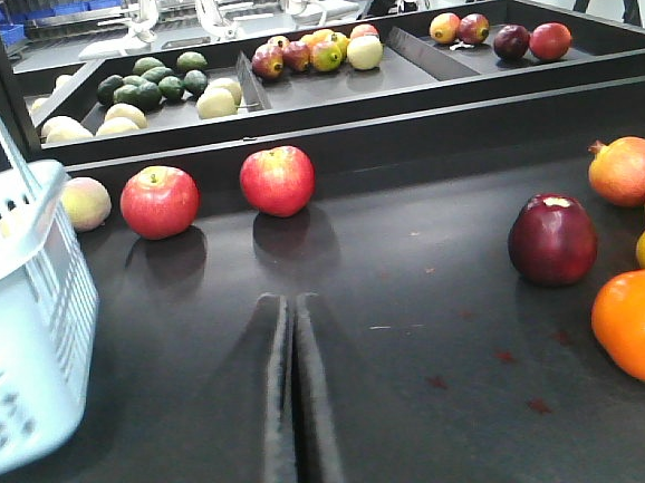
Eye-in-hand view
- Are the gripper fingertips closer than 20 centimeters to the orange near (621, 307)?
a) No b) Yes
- a
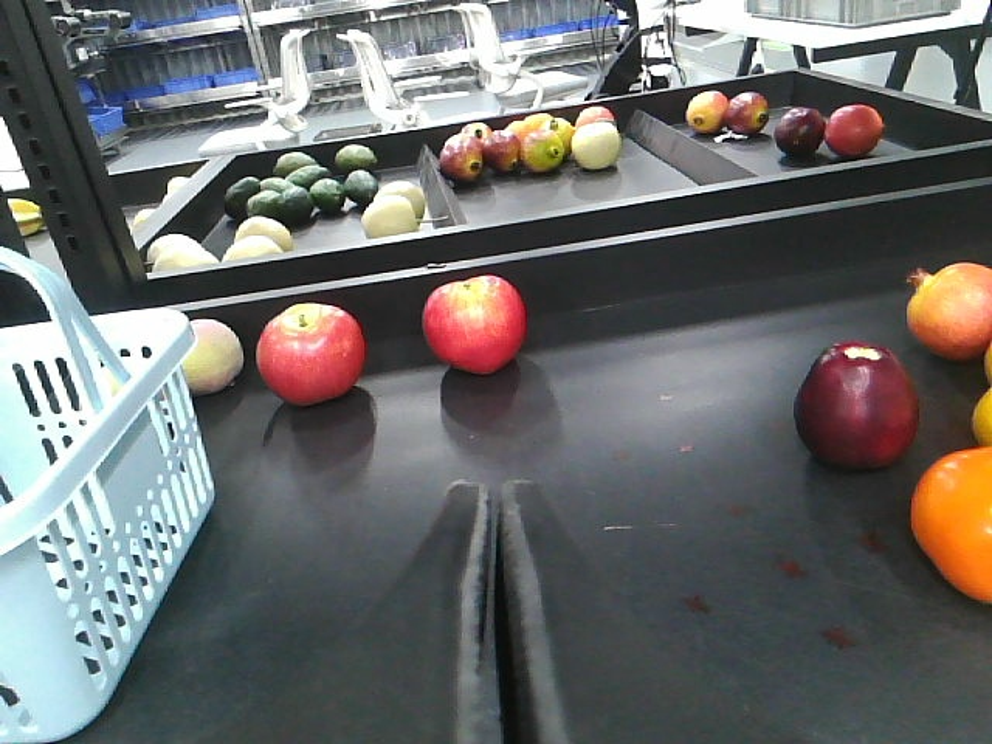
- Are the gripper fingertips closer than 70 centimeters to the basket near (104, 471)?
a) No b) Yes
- b
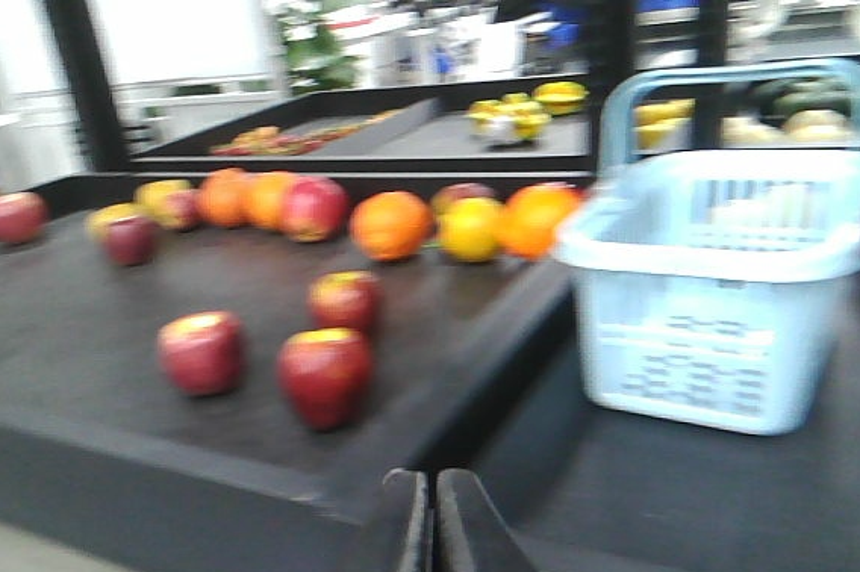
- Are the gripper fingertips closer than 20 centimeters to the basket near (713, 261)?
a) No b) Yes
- a
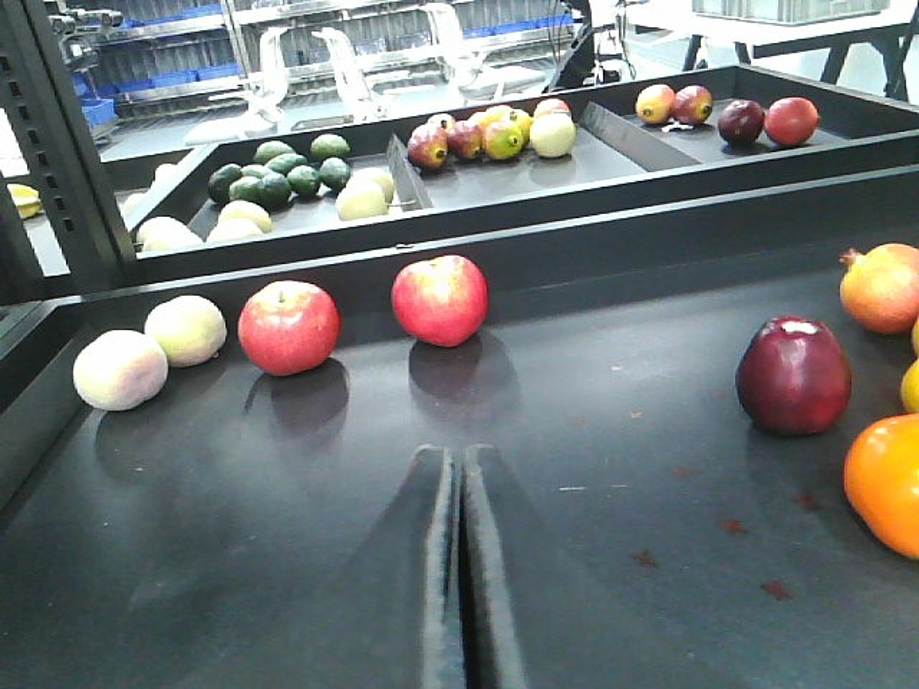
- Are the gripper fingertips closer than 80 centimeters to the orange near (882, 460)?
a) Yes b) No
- a
